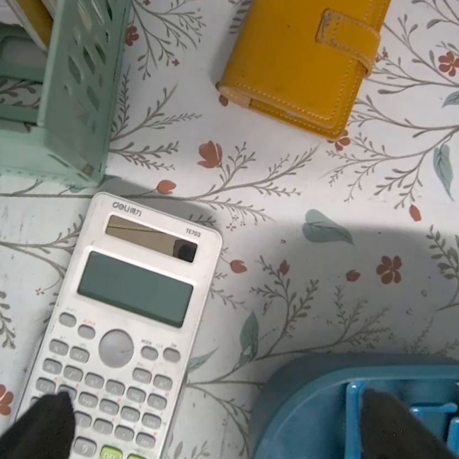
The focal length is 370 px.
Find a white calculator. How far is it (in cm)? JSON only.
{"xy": [125, 318], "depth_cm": 19.7}
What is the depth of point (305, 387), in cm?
15.1
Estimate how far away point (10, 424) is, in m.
0.197
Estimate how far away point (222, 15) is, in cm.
23.4
